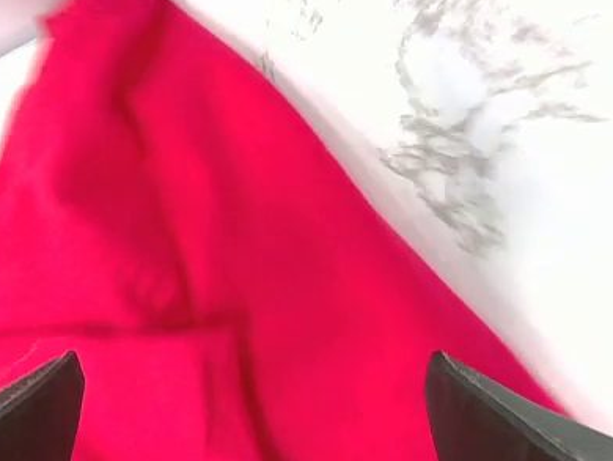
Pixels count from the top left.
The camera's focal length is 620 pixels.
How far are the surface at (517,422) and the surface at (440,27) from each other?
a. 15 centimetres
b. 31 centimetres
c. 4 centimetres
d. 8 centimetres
a
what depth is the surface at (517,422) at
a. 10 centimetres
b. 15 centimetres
a
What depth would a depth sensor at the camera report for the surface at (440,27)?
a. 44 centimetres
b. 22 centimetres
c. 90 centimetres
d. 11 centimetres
b
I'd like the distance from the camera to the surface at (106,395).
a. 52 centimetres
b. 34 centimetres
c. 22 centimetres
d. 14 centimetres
c
